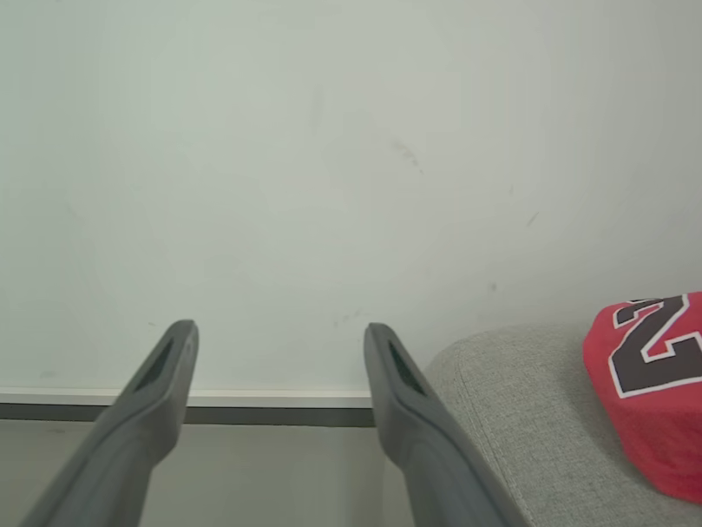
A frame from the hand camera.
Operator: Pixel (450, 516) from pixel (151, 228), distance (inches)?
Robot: 21.8 inches
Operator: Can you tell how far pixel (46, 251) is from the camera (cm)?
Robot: 53.5 centimetres
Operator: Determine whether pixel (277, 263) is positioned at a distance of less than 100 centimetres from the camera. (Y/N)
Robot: Y
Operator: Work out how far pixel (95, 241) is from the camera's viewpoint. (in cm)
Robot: 53.6 centimetres
